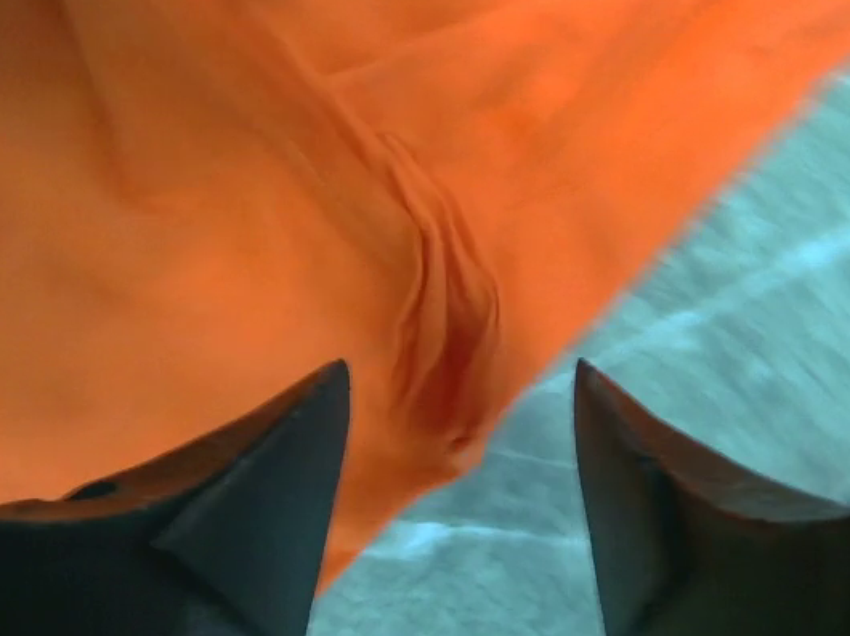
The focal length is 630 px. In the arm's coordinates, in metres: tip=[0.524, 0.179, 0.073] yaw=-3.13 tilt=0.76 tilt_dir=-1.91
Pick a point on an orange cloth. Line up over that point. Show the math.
Orange cloth: pixel (267, 149)
Spot straight below the gripper: (418, 336)
Error right in the picture ≈ -0.040 m
Error up in the picture ≈ 0.054 m
Picture right, in the arm's axes = (cos(yaw), sin(yaw)) = (cos(-3.13), sin(-3.13)) = (-1.000, -0.012)
Picture up, in the arm's axes = (-sin(yaw), cos(yaw)) = (0.012, -1.000)
Move = error right × picture right + error up × picture up = -0.040 × (-1.000, -0.012) + 0.054 × (0.012, -1.000) = (0.041, -0.054) m
New position = tip + move = (0.524, 0.179) + (0.041, -0.054) = (0.565, 0.125) m
Distance to move = √(0.041² + (-0.054)²) = 0.068 m
Lined up before the move (within 0.02 m)? 0.068 ≥ 0.02, so no
